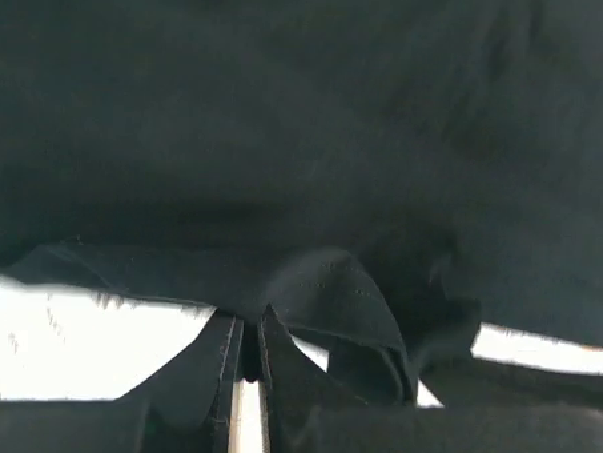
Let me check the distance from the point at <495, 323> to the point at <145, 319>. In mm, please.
roughly 201 mm
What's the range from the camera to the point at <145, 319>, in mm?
Around 217 mm.
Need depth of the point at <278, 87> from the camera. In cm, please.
Close to 19.8 cm.
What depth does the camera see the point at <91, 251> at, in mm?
181 mm, roughly.
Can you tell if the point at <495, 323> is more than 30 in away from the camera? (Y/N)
N
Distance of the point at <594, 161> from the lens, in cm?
Roughly 28.7 cm.
